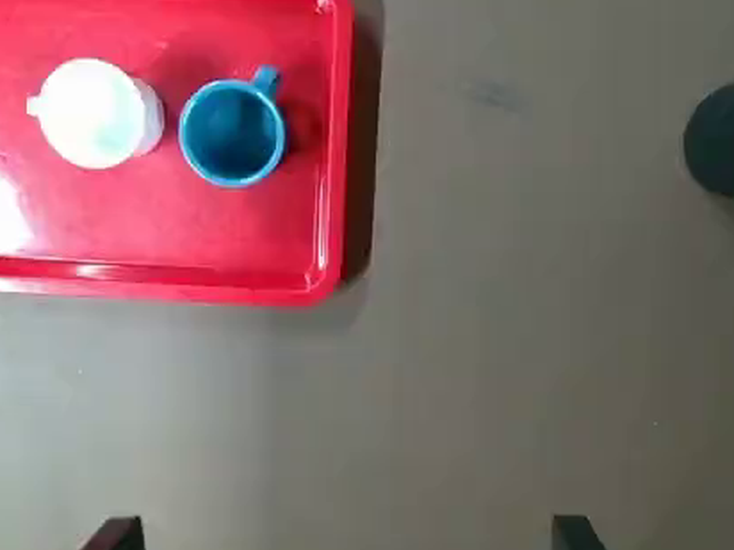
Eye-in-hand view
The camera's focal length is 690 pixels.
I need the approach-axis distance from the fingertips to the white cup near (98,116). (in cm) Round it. 37
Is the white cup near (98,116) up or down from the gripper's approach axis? up
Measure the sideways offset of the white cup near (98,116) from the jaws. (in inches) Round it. left 8
